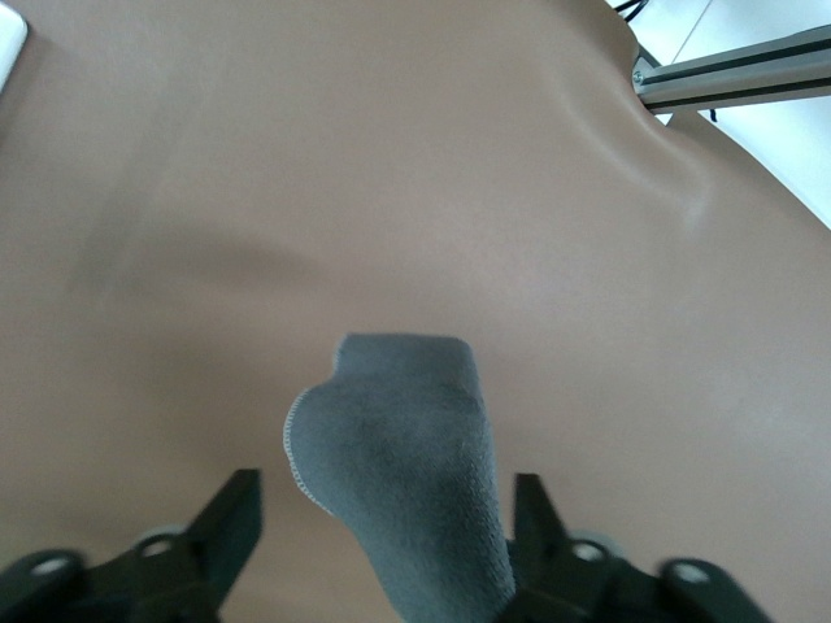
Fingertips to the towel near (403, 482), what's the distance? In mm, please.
26 mm

